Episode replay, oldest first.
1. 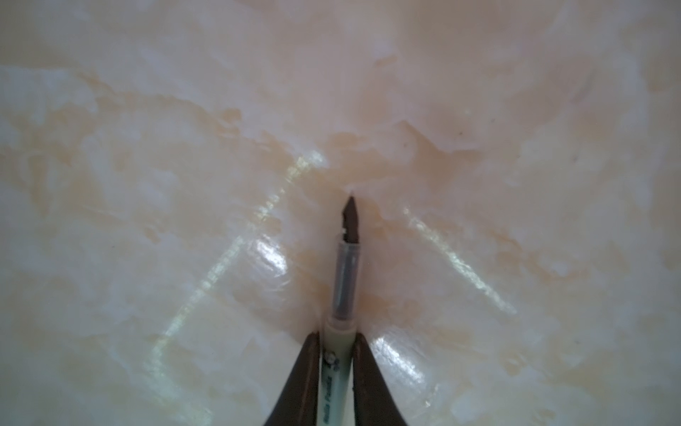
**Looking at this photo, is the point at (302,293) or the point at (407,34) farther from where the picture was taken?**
point at (302,293)

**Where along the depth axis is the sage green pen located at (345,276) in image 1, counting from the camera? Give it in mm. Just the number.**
88

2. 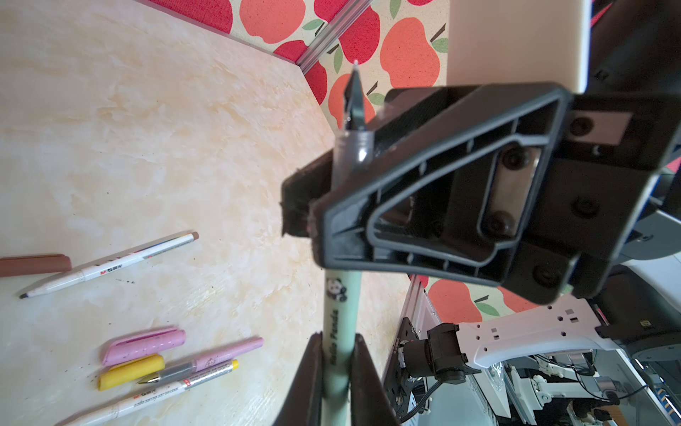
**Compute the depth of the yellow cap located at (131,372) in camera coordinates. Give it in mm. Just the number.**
195

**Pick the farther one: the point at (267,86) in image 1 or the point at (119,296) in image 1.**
point at (119,296) in image 1

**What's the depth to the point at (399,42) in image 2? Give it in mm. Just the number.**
655

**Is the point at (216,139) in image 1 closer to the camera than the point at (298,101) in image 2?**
yes

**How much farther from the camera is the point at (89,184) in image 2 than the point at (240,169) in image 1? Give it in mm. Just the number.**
145

